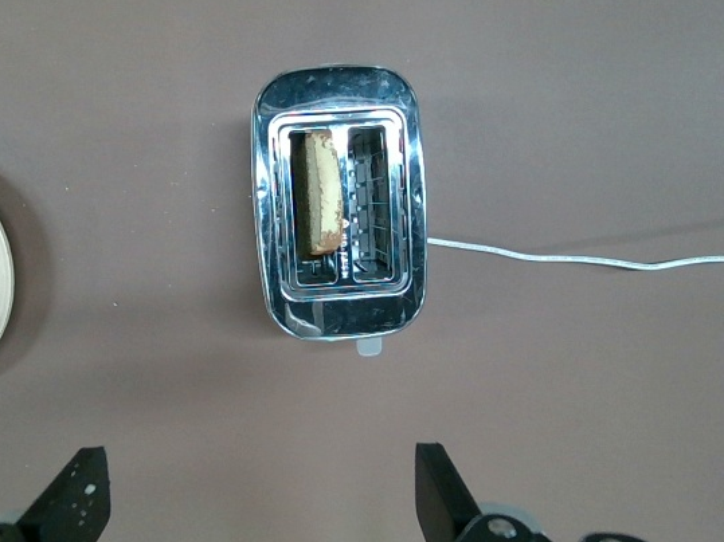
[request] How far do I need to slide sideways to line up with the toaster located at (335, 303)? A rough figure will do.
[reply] right by 5 cm
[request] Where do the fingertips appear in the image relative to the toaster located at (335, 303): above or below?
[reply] below
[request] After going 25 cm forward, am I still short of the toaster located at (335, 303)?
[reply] yes
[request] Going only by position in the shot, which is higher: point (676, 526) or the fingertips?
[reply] the fingertips
